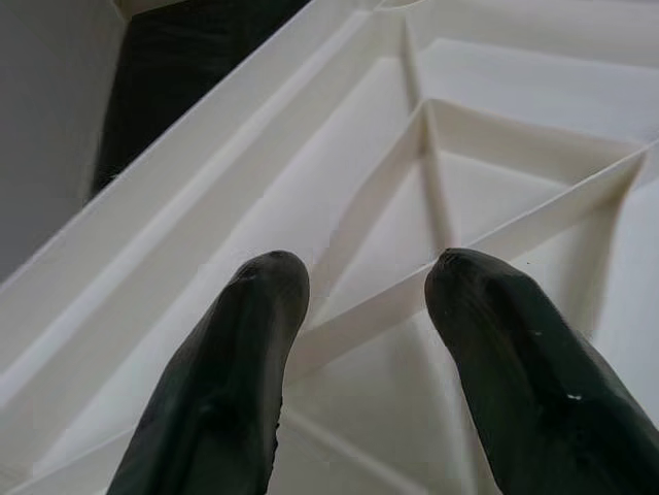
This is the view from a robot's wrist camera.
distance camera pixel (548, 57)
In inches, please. 8 in
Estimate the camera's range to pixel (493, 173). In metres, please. 0.16 m
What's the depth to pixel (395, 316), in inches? 5 in
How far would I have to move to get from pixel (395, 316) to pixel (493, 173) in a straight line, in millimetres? 73 mm
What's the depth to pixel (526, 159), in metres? 0.16 m
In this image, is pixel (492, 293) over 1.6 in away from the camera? yes
